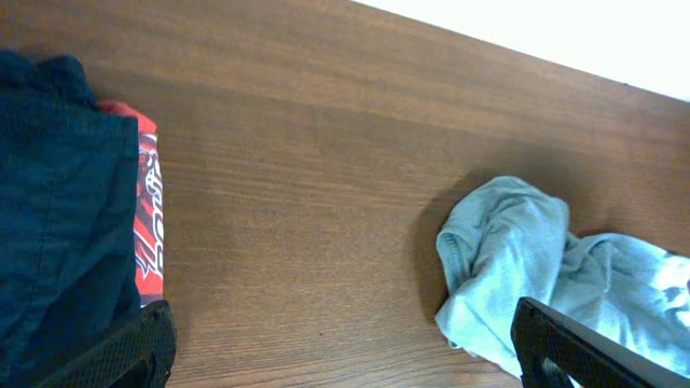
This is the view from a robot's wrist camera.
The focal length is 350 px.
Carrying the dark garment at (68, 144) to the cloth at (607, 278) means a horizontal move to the right in the frame.
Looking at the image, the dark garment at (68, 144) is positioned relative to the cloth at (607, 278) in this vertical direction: up.
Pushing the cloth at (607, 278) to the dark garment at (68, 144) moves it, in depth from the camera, closer
